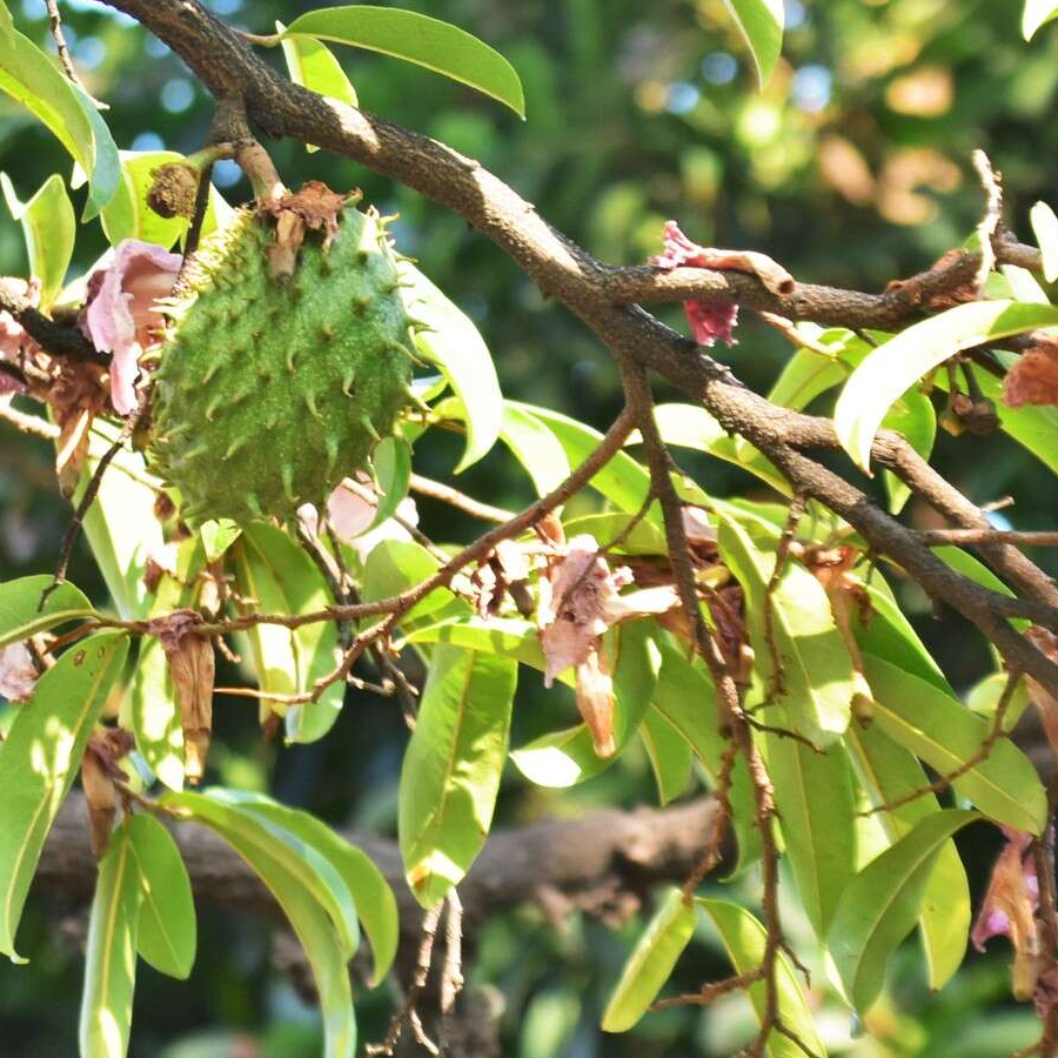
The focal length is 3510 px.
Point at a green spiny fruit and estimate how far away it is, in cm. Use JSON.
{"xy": [278, 370], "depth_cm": 117.9}
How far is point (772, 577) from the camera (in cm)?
128.4
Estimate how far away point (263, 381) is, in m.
1.180
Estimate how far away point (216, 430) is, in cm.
118.8
